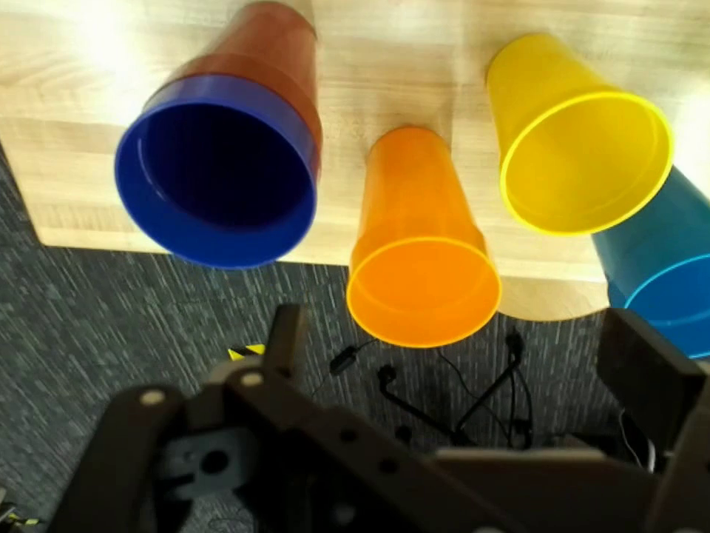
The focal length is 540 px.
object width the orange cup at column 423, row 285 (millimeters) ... 75
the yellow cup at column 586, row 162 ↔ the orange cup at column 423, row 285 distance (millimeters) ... 126
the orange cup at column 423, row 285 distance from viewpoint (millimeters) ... 364
